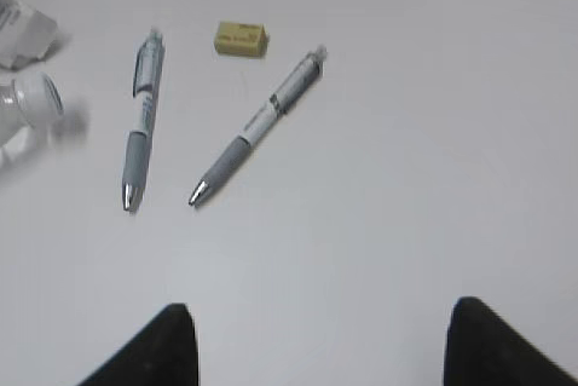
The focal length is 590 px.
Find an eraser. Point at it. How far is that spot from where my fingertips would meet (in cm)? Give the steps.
Where the fingertips would meet: at (323, 347), depth ≈ 12.1 cm
Eraser: at (236, 39), depth ≈ 41.3 cm
Forward = object depth - fingertip depth = 41.3 - 12.1 = 29.2 cm
Right of the fingertips ≈ -6.3 cm
Down from the fingertips ≈ -15.2 cm
Straight-line distance = sqrt(forward^2 + right^2 + down^2) = sqrt(29.2^2 + (-6.3)^2 + (-15.2)^2) = 33.5 cm
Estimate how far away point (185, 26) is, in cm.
43.4
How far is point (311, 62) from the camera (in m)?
0.40
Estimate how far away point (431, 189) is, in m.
0.36
